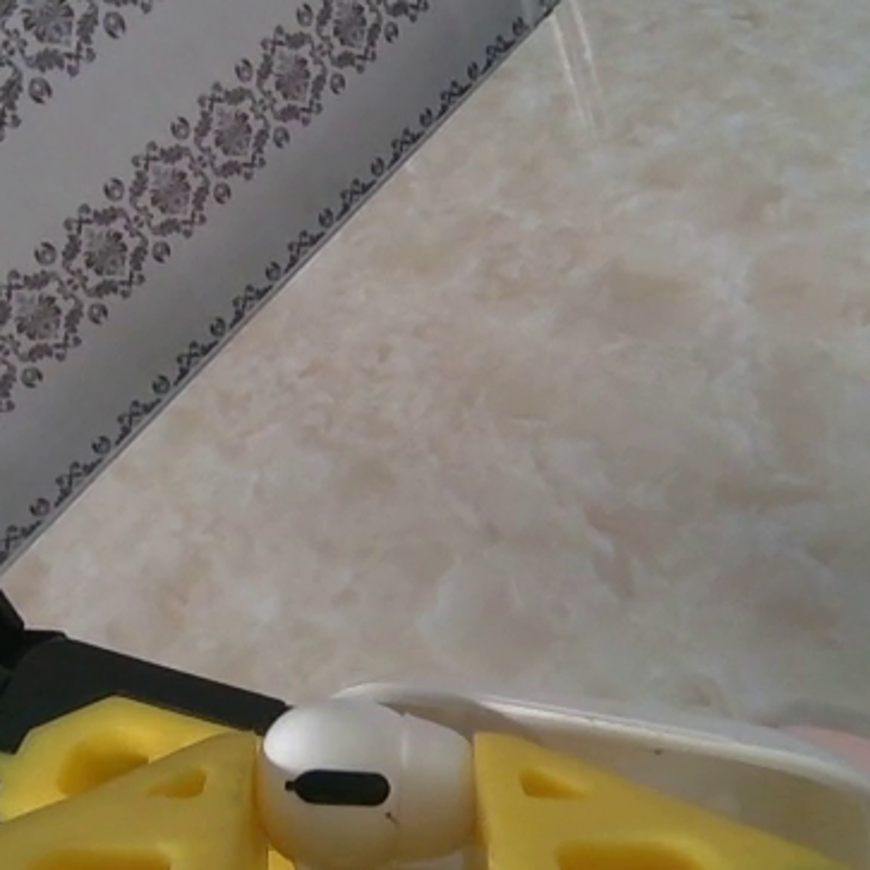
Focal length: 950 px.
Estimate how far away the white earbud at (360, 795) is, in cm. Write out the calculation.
Actual span ≈ 1.8 cm
Edges: (295, 867), (427, 722)
Apparent span = √((427 − 295)² + (867 − 722)²) = 196 px
Distance = focal length × actual span ÷ apparent span = 950 × 1.8 ÷ 196 = 8.7 cm
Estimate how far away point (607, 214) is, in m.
0.557
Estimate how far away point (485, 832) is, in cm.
7.4
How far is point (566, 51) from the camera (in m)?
0.668
